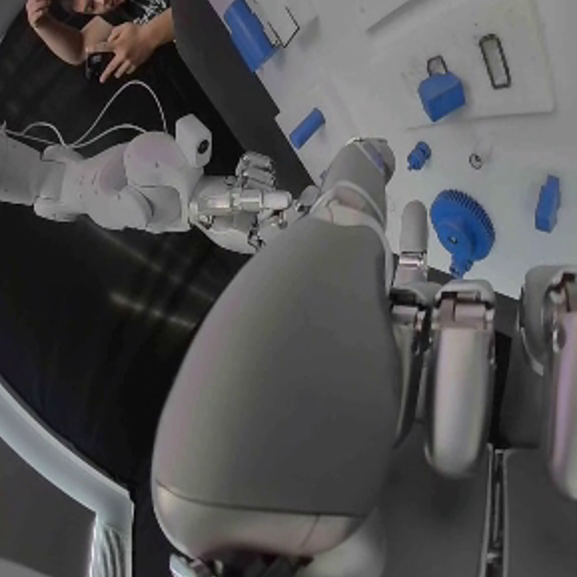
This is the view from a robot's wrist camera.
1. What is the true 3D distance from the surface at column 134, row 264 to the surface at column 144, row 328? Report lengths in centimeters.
approx 26.2 cm
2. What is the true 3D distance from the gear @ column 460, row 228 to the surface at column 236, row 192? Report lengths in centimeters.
approx 23.2 cm
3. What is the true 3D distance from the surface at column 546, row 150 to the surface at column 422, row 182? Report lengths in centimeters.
approx 12.2 cm
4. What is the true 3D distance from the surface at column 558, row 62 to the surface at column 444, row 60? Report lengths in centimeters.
approx 6.3 cm
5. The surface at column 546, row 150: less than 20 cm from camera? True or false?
true
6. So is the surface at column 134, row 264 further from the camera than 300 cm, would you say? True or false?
false
